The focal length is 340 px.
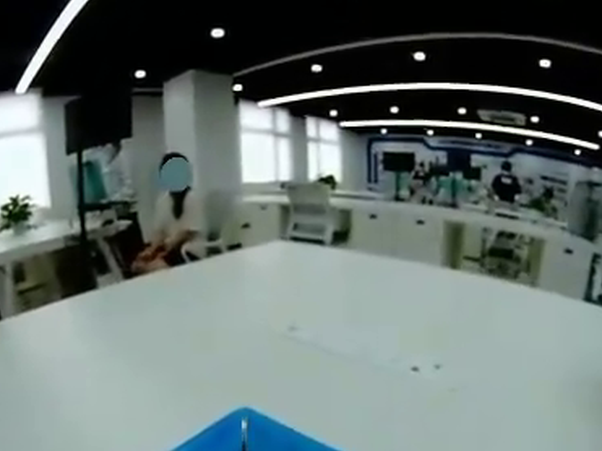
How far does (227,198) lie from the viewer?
261.1 cm

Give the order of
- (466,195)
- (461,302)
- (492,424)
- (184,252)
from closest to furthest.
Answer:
(492,424) < (461,302) < (184,252) < (466,195)

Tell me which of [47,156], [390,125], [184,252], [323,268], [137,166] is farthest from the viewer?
[390,125]

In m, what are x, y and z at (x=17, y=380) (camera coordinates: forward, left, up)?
(0.306, 0.377, -0.189)

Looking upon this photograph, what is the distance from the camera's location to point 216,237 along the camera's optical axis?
2415 millimetres

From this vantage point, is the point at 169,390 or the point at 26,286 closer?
the point at 169,390

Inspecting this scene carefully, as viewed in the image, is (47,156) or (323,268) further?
(47,156)

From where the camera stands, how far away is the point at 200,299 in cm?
63.9

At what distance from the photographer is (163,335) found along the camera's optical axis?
0.479 metres

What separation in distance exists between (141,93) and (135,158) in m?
1.067

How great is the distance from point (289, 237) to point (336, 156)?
11.835 ft

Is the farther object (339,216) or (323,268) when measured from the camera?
(339,216)

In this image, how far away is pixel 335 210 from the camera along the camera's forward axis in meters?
3.133

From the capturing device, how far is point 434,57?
3.939 m

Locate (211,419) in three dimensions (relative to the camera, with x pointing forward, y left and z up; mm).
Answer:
(294, 86, -192)

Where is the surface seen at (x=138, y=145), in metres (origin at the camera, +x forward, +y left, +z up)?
(4.605, 2.314, 1.286)

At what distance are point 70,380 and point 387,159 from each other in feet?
19.184

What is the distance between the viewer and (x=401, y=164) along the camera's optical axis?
5.622m

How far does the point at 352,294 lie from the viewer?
67.7 centimetres

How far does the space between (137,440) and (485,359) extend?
458 millimetres

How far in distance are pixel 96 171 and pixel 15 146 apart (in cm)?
302.8

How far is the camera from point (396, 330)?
515mm

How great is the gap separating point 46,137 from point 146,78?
163.6 cm
